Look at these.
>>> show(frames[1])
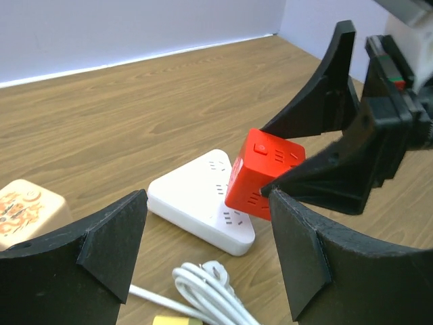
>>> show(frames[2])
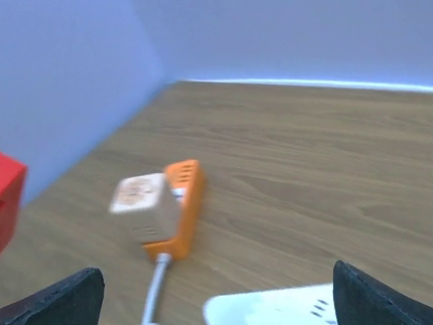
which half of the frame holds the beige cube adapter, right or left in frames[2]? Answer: Left
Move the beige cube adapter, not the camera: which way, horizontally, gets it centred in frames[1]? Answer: Right
